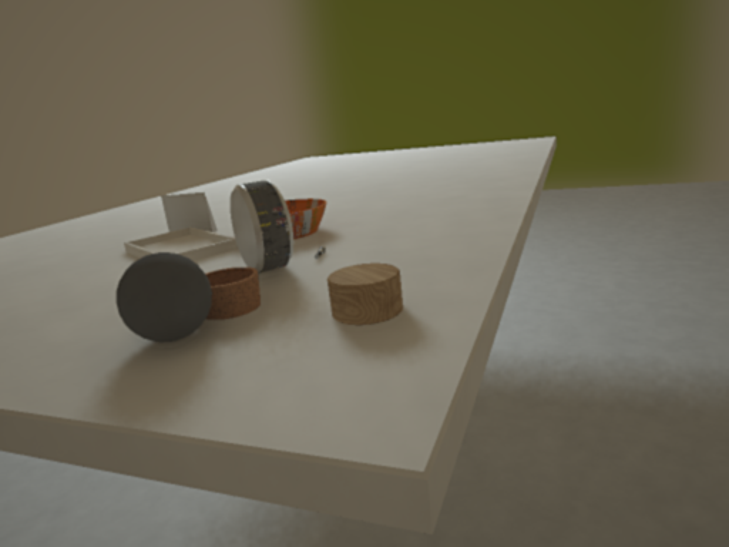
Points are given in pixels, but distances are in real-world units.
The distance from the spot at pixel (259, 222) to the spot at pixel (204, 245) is 20.7 cm.
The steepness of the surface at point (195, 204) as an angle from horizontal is 90 degrees.
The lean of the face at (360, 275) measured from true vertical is 90 degrees.
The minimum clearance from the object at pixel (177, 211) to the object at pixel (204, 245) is 1.3 cm.
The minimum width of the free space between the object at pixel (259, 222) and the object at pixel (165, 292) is 9.0 cm.
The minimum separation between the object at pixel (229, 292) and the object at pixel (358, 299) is 6.4 cm.
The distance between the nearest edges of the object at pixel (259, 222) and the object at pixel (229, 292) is 3.9 cm.
